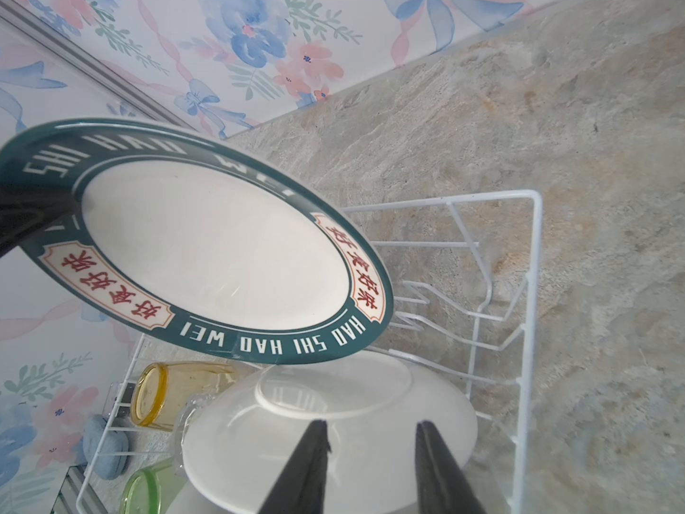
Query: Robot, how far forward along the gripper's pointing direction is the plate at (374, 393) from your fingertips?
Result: 3.4 inches.
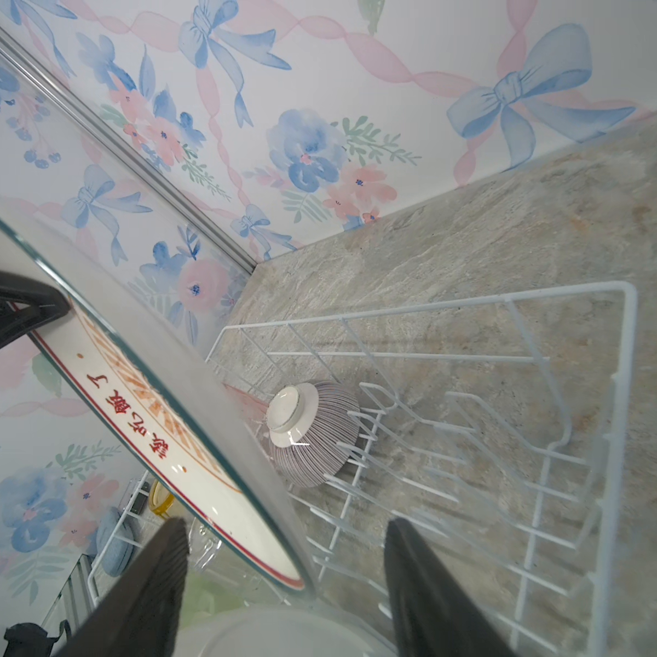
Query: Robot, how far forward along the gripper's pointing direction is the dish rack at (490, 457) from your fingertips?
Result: 5.9 inches.
